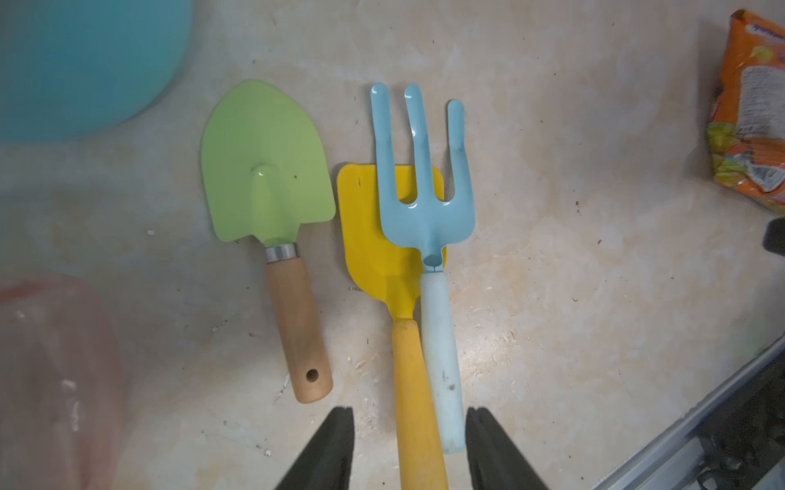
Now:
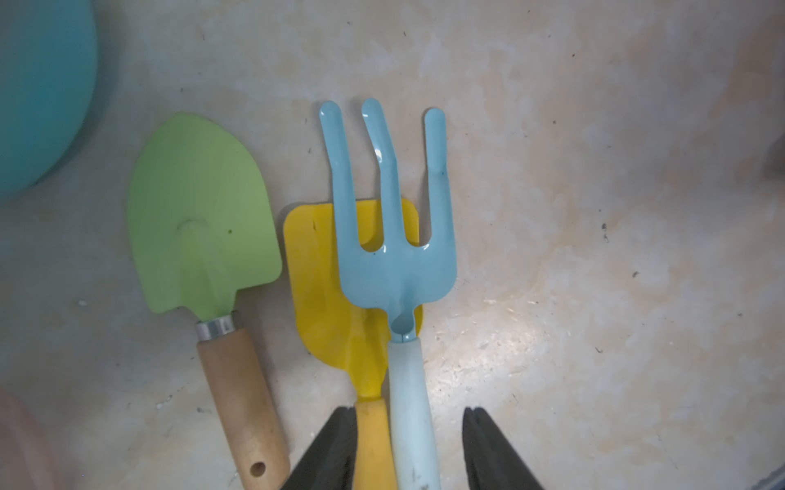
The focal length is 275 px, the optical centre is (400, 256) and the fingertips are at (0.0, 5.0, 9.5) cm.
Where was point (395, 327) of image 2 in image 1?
[427, 262]
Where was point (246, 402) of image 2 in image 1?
[303, 317]
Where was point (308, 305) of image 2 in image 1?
[353, 244]
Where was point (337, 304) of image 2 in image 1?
[379, 244]
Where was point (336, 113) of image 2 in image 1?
[384, 93]
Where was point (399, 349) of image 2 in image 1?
[431, 278]
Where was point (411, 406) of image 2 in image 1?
[441, 322]
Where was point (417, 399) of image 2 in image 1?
[445, 317]
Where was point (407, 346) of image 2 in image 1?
[437, 275]
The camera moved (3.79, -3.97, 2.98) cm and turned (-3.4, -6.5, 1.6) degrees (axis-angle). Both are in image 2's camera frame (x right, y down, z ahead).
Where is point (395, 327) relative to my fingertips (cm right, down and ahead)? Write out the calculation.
Same point in image 1: (427, 262)
Lens distortion: small
Without the rotation = (427, 262) rotated by (3.4, 6.5, -1.6) degrees = (459, 244)
Shift in y = 244 − 327 = -83 px
Pixels from centre = 244 − 256 = -12 px
Depth = (focal length × move down − pixels from centre × move ahead) ÷ shift = (275 × (-3.97) − (-12) × 2.98) ÷ (-83) = (-1091.75 − (-35.76)) ÷ (-83) = -1055.99 ÷ (-83) = 12.7 cm
Right of the camera ≈ -0.2 cm
Down from the camera ≈ 3.1 cm
Offset = (right, down, depth) − fingertips = (-0.2, 3.1, 12.7) − (0.0, 5.0, 9.5) = (-0.2, -1.9, 3.2) cm
Between the fingers? no
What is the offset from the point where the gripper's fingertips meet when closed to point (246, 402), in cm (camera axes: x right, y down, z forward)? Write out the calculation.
Same point in image 1: (303, 317)
Lens distortion: small
Without the rotation = (303, 317) rotated by (3.4, 6.5, -1.6) degrees = (339, 301)
Shift in y = 301 − 402 = -101 px
Pixels from centre = 301 − 256 = 45 px
Depth = (focal length × move down − pixels from centre × move ahead) ÷ shift = (275 × (-3.97) − 45 × 2.98) ÷ (-101) = (-1091.75 − 134.1) ÷ (-101) = -1225.85 ÷ (-101) = 12.1 cm
Right of the camera ≈ -6.8 cm
Down from the camera ≈ 6.0 cm
Offset = (right, down, depth) − fingertips = (-6.8, 6.0, 12.1) − (0.0, 5.0, 9.5) = (-6.8, 1.0, 2.6) cm
Between the fingers? no
